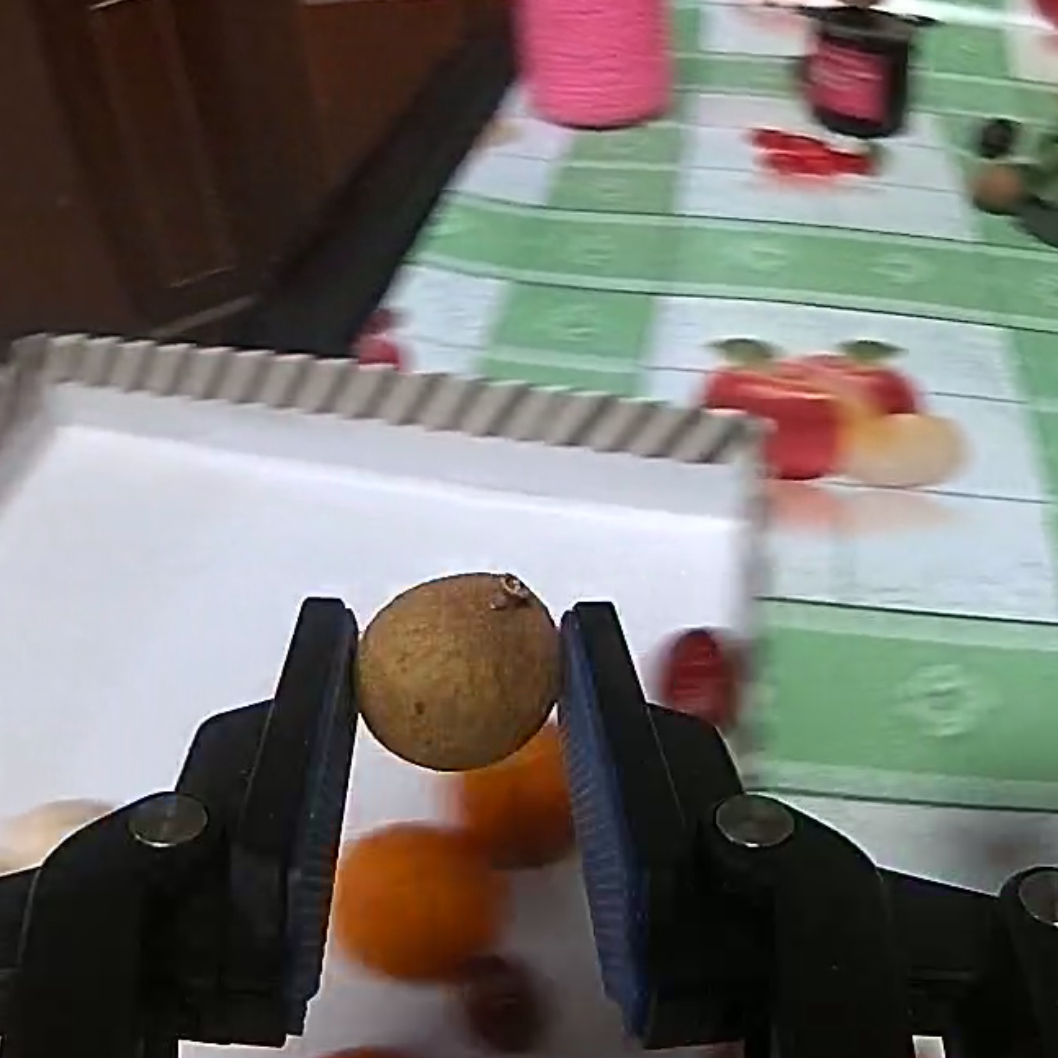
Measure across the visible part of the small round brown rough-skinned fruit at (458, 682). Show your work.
Real size ≈ 2.3 cm
Opposite edges: (458, 574), (458, 774)
Size in pixels = 774 − 574 = 200 px
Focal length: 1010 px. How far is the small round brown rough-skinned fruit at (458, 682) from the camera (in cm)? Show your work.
Depth = focal length × real size ÷ size in pixels = 1010 × 2.3 ÷ 200 = 11.6 cm
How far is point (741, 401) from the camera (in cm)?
32.7
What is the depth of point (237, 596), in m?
0.266
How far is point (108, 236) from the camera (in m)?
1.483
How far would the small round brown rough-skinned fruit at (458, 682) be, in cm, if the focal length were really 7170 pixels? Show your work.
Depth = focal length × real size ÷ size in pixels = 7170 × 2.3 ÷ 200 = 82.5 cm
